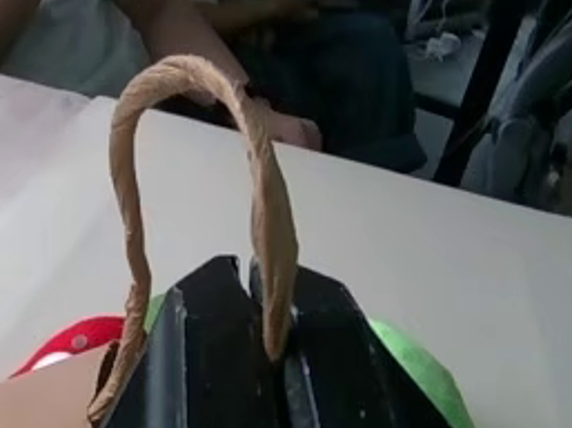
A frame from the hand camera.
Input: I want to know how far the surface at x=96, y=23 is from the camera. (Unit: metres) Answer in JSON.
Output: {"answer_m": 0.953}
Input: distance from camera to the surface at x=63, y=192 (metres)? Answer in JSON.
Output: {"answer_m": 0.532}
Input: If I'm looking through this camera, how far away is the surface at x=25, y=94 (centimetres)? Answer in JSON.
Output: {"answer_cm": 65.0}
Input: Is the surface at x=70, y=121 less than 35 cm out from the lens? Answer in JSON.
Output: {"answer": false}
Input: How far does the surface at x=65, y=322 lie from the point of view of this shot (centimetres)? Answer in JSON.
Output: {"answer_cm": 42.3}
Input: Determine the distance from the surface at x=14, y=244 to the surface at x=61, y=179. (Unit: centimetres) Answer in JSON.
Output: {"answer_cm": 8.3}
